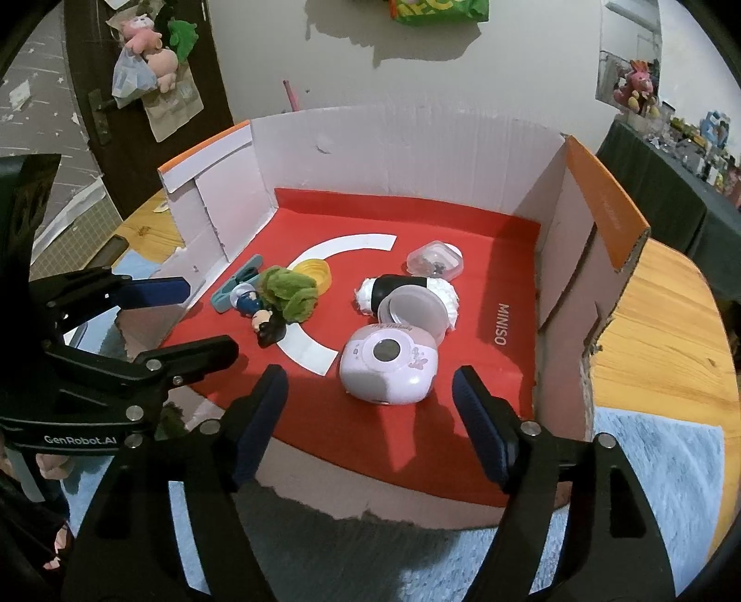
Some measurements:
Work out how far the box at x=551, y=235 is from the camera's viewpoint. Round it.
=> About 0.18 metres.
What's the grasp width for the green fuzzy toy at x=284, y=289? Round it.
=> Approximately 0.03 metres.
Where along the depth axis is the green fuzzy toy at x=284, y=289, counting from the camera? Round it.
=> 0.17 metres from the camera.
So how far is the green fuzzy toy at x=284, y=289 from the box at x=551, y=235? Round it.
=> Around 0.19 metres.
